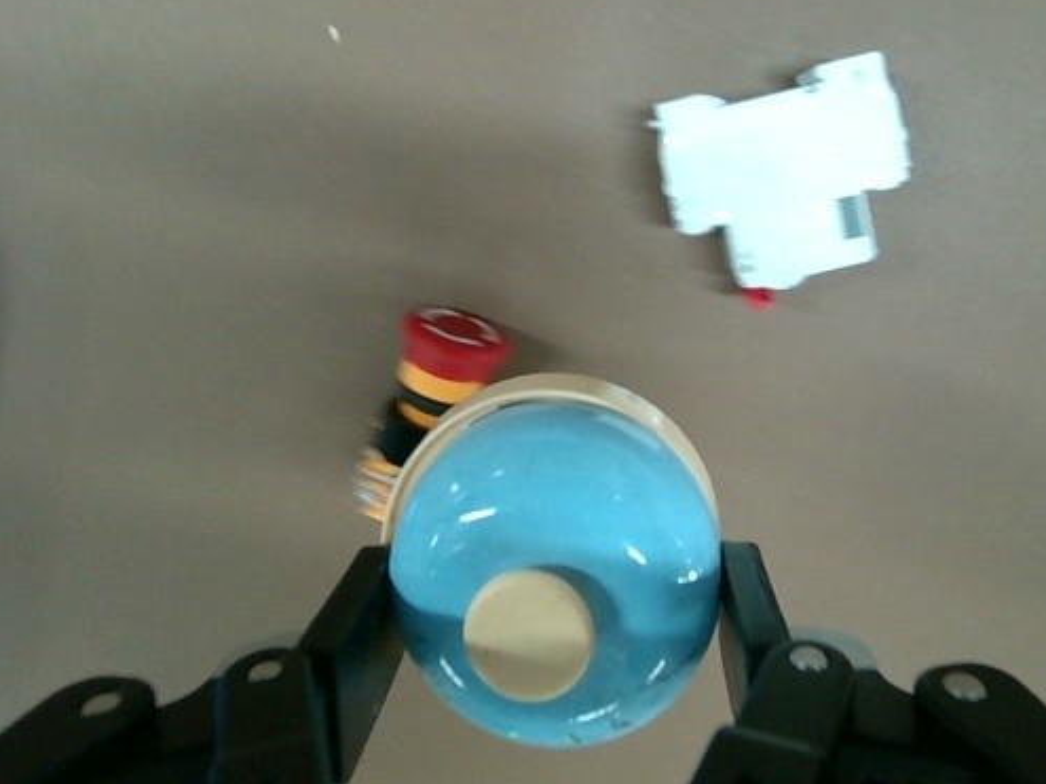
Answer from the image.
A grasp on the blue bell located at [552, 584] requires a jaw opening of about 6 cm.
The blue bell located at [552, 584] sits 12 cm from the camera.
